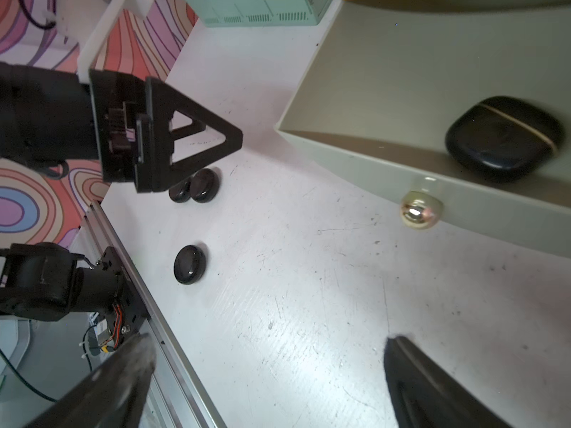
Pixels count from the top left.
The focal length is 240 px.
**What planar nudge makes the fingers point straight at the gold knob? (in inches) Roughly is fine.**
right 4, then up 1

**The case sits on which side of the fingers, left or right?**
right

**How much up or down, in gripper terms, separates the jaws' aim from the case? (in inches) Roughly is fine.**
up 2

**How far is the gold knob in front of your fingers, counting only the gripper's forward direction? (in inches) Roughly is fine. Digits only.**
3

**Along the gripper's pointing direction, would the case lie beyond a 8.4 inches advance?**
No.

